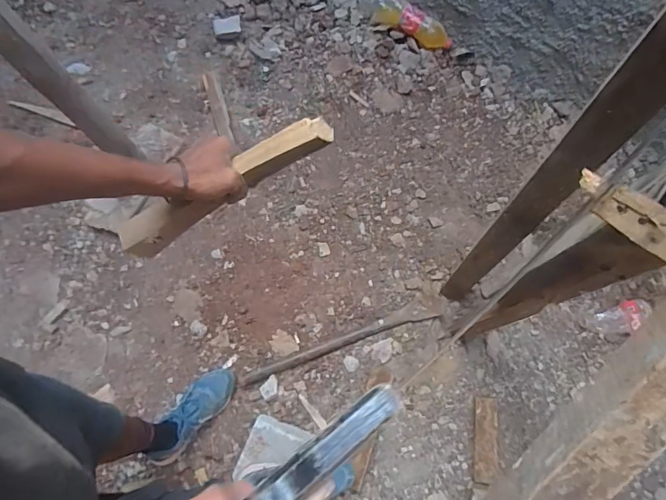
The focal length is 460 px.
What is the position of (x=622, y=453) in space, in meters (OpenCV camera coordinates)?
(0.240, 0.168, 0.370)

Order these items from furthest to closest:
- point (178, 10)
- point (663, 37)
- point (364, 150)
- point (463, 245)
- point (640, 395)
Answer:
point (178, 10)
point (364, 150)
point (463, 245)
point (663, 37)
point (640, 395)

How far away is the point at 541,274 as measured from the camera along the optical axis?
0.678 m

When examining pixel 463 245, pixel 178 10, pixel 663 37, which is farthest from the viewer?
pixel 178 10

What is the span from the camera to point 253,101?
170.1cm

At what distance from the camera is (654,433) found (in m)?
0.356

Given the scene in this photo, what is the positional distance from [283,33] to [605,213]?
5.415ft

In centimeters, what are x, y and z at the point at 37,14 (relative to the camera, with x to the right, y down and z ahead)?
(-120.9, -96.7, 191.0)

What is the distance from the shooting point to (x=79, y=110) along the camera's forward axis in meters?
1.219

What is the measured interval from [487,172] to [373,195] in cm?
41.4

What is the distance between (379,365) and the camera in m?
1.315

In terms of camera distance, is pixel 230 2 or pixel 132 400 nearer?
pixel 132 400

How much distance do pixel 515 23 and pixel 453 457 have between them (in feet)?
4.532

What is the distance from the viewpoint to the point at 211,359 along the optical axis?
1.381 m

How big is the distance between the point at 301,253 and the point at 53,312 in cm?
79.0

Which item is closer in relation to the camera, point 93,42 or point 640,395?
point 640,395

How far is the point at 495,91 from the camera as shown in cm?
163.8

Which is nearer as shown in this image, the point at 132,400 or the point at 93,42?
the point at 132,400

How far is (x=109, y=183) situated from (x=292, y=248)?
972 mm

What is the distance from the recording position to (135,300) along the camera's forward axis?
1466 millimetres

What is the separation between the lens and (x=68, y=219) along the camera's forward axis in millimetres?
1578

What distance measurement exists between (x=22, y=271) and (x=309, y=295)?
0.954 metres

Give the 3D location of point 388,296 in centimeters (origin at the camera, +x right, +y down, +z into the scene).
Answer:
(16.9, 14.1, 138.0)
